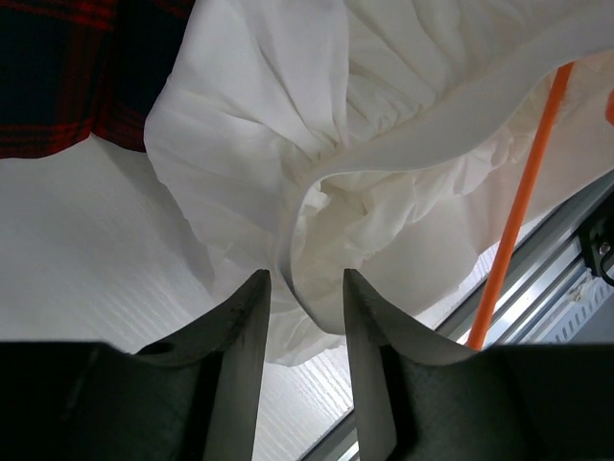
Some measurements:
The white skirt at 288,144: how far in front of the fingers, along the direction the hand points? Still 3.1 cm.
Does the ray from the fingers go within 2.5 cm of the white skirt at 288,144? No
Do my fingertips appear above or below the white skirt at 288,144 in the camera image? In the camera image, the fingertips are below the white skirt at 288,144.
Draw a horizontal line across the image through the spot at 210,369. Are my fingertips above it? Yes.
